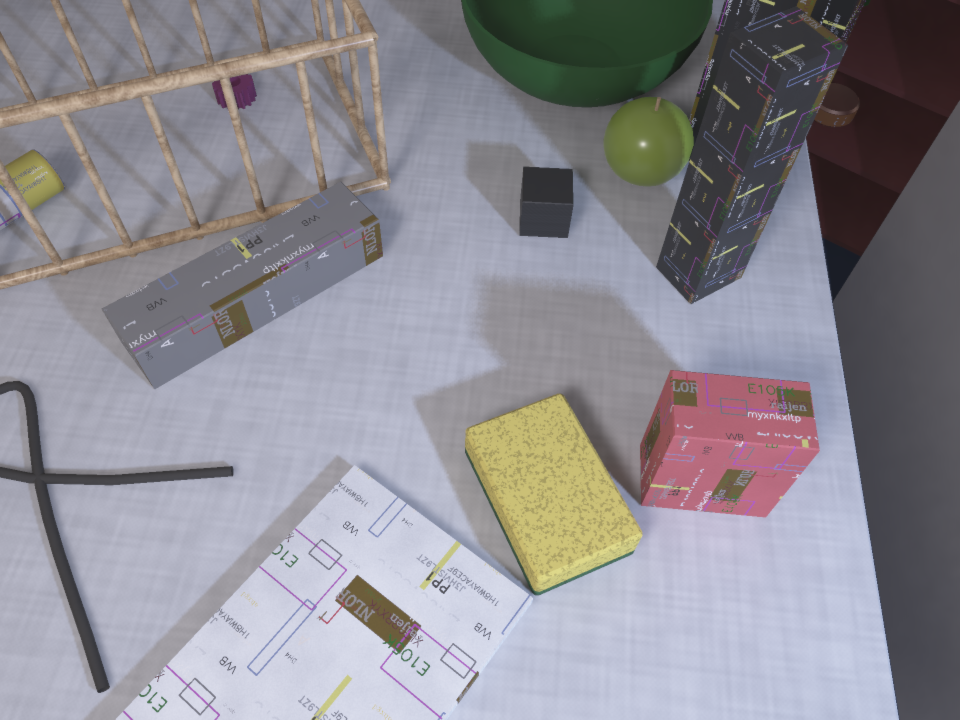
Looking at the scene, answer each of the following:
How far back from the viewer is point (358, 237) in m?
0.543

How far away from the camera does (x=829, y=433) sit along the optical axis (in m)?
0.508

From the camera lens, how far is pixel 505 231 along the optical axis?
0.592 metres

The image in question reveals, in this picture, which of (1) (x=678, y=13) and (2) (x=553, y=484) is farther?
(1) (x=678, y=13)

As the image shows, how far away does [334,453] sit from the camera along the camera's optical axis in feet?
1.616

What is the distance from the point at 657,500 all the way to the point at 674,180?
0.883ft

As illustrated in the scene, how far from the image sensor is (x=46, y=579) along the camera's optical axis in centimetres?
44.7

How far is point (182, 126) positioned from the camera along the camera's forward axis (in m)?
0.644

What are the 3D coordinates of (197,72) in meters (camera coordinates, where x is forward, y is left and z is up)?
(0.479, 0.164, 0.167)

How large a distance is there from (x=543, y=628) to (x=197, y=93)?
1.629ft

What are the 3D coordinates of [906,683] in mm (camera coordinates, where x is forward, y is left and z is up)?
(1087, -561, -425)

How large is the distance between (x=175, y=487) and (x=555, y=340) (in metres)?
0.250

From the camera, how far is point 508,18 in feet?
2.295

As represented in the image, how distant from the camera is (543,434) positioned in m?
0.471

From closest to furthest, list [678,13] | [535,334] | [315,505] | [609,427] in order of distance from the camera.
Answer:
1. [315,505]
2. [609,427]
3. [535,334]
4. [678,13]

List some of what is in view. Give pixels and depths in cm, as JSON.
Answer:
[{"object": "bowl", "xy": [586, 45], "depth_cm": 70.5}, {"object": "sponge", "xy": [550, 493], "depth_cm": 45.1}]

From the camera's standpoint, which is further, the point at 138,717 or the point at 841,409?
the point at 841,409

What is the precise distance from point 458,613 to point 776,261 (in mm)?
335
